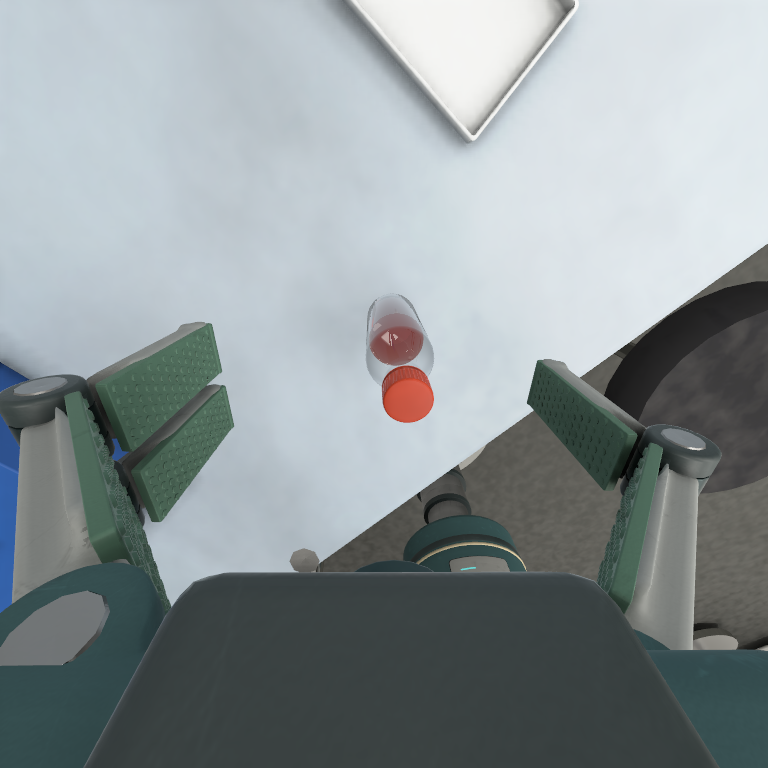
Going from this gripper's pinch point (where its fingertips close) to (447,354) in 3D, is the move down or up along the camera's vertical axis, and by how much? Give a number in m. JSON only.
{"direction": "up", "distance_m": 0.029}

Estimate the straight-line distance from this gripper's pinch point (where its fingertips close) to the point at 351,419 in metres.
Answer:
0.21

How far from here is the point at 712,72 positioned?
9.86 inches

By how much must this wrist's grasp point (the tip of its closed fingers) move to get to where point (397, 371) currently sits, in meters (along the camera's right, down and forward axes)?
(0.010, -0.005, 0.004)

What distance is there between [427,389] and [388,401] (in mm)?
22

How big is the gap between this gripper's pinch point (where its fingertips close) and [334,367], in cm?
18.2

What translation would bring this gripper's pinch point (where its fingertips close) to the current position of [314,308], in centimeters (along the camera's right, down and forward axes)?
(-6.6, -7.2, 14.6)

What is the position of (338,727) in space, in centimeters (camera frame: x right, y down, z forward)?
(-0.2, 1.7, 1.6)

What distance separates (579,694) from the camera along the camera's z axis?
0.02 metres

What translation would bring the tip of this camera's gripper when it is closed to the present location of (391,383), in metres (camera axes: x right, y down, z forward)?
(0.006, 0.002, -0.003)

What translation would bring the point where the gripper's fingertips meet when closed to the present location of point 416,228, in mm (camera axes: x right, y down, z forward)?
(31, -137, 116)

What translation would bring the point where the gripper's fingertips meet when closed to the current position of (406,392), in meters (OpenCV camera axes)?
(0.014, 0.007, -0.002)

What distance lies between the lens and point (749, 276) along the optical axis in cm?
117.0

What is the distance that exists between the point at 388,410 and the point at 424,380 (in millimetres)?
25

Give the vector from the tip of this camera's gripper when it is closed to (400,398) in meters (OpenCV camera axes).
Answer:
(0.011, 0.010, -0.001)

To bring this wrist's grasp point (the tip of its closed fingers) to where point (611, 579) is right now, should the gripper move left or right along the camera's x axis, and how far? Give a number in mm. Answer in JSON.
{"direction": "right", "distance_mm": 49}

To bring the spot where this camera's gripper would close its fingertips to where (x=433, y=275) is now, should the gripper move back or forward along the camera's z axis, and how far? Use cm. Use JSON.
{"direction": "forward", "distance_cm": 13.5}

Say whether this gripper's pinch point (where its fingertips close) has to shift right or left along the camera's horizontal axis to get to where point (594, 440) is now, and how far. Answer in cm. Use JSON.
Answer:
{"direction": "right", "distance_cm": 8.4}

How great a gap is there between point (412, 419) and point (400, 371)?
2.7cm

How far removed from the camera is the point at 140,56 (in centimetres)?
23.6
